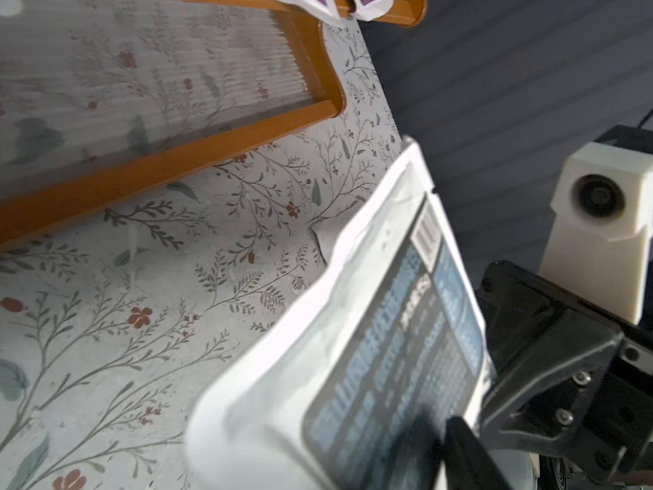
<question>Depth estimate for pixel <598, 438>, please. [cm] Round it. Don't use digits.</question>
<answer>fifteen centimetres</answer>
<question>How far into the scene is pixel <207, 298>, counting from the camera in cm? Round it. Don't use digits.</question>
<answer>twenty-nine centimetres</answer>
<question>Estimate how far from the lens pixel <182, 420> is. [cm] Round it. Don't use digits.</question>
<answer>twenty-six centimetres</answer>
